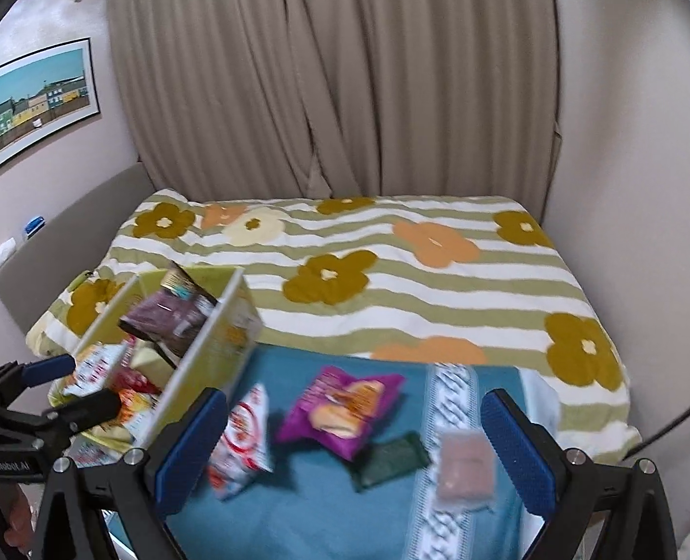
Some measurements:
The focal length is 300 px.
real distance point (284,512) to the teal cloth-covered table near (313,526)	3.7 centimetres
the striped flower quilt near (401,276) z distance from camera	81.5 centimetres
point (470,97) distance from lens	105.7 centimetres
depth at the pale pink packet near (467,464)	25.7 centimetres
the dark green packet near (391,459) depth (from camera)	29.7 centimetres
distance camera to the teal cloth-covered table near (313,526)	24.5 centimetres
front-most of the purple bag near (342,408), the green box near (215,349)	the purple bag
